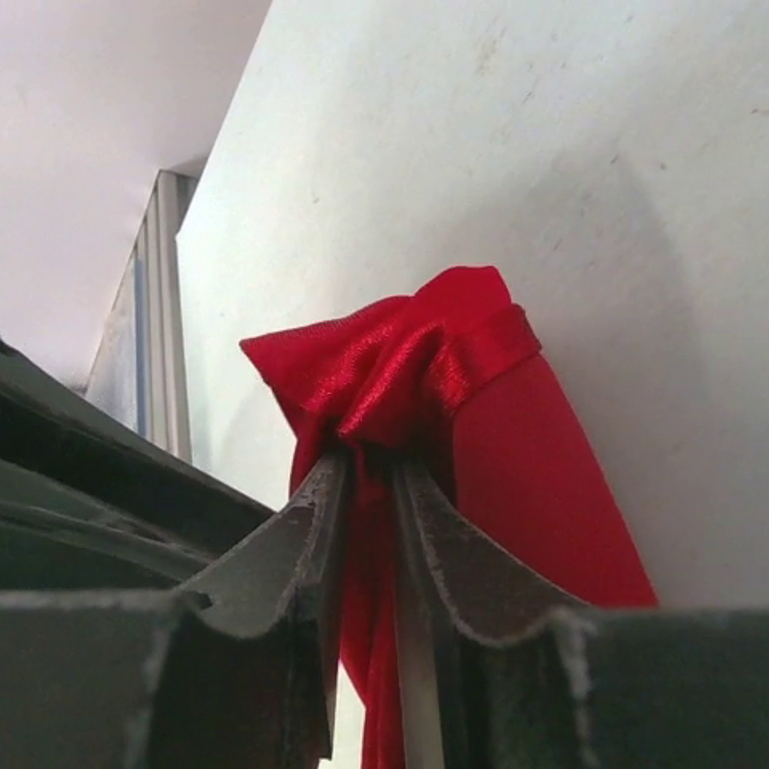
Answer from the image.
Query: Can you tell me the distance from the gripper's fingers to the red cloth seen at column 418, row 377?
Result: ~3.0 cm
